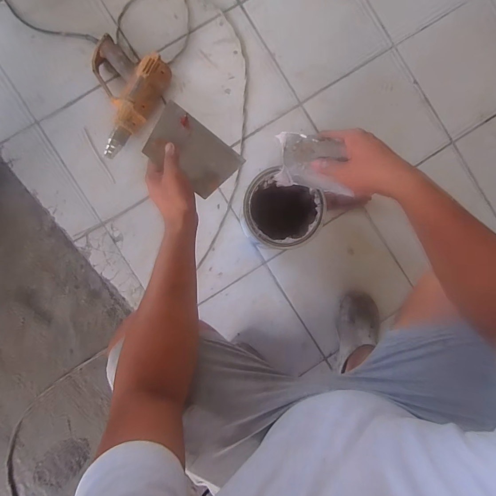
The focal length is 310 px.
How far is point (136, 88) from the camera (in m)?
0.723
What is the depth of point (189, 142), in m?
0.475
